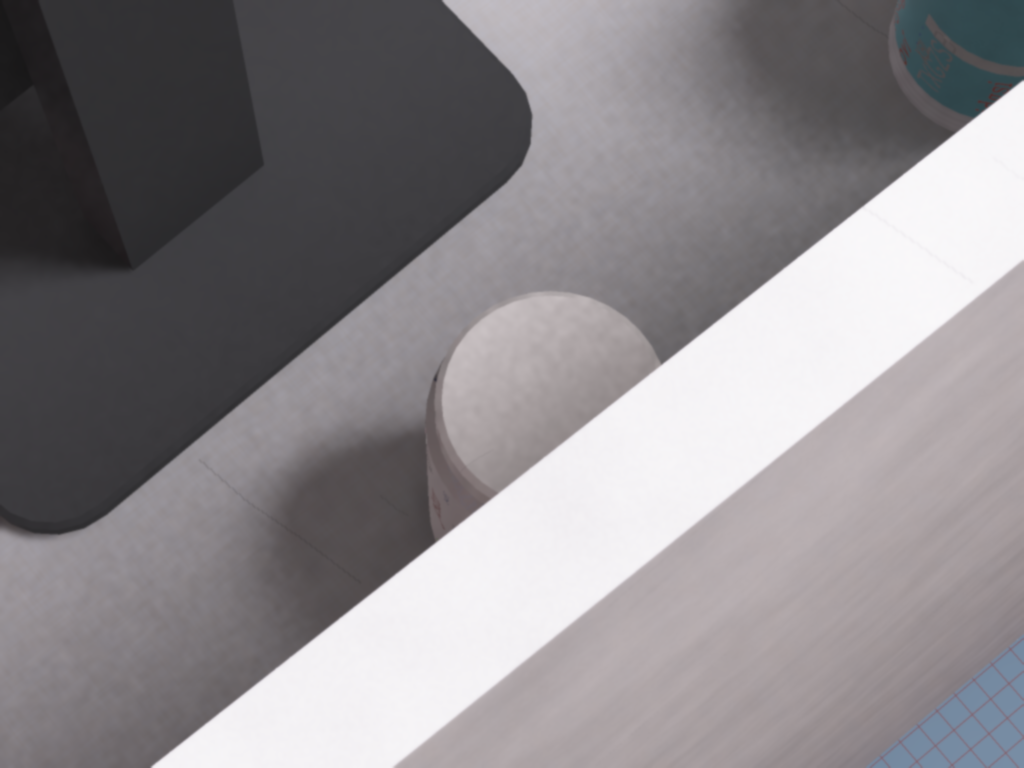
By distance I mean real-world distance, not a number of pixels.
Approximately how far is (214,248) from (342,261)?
1.63 inches

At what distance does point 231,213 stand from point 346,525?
0.109 metres

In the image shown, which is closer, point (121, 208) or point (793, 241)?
point (121, 208)

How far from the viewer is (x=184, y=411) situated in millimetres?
856

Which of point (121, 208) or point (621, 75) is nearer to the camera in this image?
point (121, 208)

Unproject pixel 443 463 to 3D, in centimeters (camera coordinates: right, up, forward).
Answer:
(-1.9, -2.2, 75.6)

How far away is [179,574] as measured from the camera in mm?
851

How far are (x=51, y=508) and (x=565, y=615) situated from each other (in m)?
0.505

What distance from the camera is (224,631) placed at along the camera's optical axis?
33.32 inches

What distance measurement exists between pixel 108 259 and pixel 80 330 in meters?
0.025

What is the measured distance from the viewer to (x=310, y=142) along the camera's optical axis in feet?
2.900

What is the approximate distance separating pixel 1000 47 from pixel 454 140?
0.584 feet

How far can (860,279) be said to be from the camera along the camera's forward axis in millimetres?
380

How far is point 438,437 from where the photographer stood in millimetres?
751

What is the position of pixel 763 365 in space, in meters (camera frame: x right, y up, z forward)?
(0.035, 0.003, 0.376)

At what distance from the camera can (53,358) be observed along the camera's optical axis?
86.1 cm

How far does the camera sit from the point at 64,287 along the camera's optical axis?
34.17 inches

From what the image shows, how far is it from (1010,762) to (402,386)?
1.007m

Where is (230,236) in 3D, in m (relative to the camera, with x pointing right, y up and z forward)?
(-0.091, 0.047, 0.874)

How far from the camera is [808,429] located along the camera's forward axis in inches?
14.69

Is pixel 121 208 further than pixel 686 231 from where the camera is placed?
No
